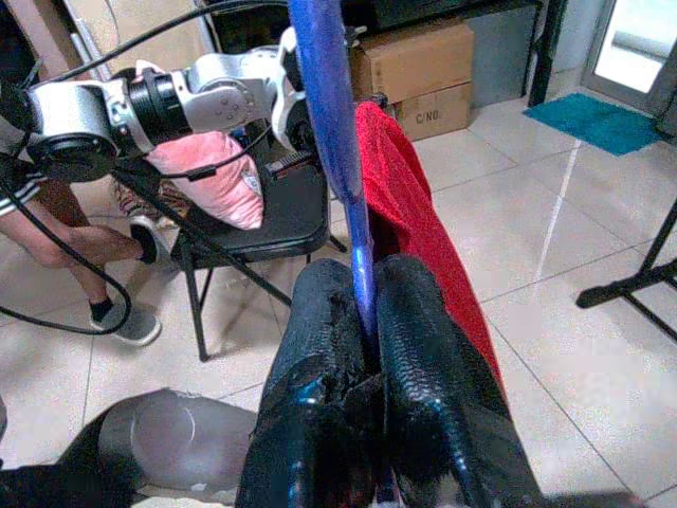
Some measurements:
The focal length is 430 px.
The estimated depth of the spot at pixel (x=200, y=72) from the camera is 0.387 meters.
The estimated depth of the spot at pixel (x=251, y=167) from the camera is 1.027 meters.
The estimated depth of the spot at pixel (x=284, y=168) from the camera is 0.356 meters.
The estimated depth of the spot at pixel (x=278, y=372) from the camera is 0.065 meters.
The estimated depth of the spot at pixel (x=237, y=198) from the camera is 0.963 meters.
